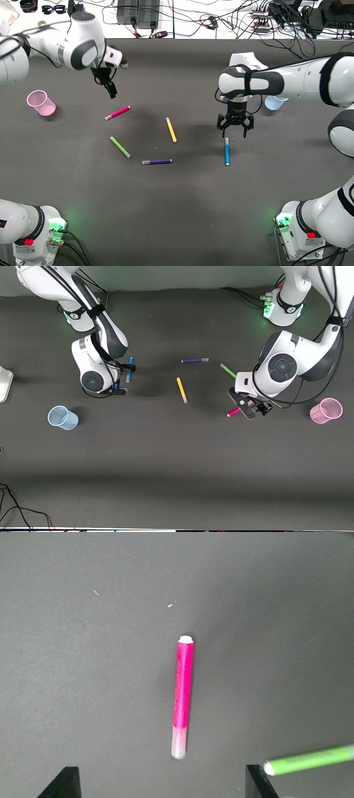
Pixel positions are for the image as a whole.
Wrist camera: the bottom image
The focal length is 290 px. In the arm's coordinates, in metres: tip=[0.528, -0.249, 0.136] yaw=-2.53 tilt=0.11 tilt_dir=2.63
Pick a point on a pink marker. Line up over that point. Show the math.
Pink marker: pixel (182, 696)
Going straight down, the gripper lands at: (165, 707)
Error right in the picture ~ 0.019 m
Error up in the picture ~ 0.013 m
Picture right, in the arm's axes = (cos(yaw), sin(yaw)) = (cos(-2.53), sin(-2.53)) = (-0.819, -0.574)
Picture up, in the arm's axes = (-sin(yaw), cos(yaw)) = (0.574, -0.819)
Move = error right * picture right + error up * picture up = 0.019 * (-0.819, -0.574) + 0.013 * (0.574, -0.819) = (-0.008, -0.022) m
Goal = tip + move = (0.528, -0.249) + (-0.008, -0.022) = (0.520, -0.271) m
Length of the move = sqrt((-0.008)**2 + (-0.022)**2) = 0.023 m
Lined up to begin with (within 0.02 m)? 0.023 >= 0.02, so no
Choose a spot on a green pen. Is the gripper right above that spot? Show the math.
Green pen: pixel (320, 757)
Going straight down, the gripper lands at: (165, 707)
Error right in the picture ~ 0.178 m
Error up in the picture ~ -0.065 m
Picture right, in the arm's axes = (cos(yaw), sin(yaw)) = (cos(-2.53), sin(-2.53)) = (-0.819, -0.574)
Picture up, in the arm's axes = (-sin(yaw), cos(yaw)) = (0.574, -0.819)
Move = error right * picture right + error up * picture up = 0.178 * (-0.819, -0.574) + (-0.065) * (0.574, -0.819) = (-0.183, -0.049) m
Goal = tip + move = (0.528, -0.249) + (-0.183, -0.049) = (0.345, -0.298) m
Length of the move = sqrt((-0.183)**2 + (-0.049)**2) = 0.189 m
Lined up (within 0.02 m)? 0.189 >= 0.02, so no
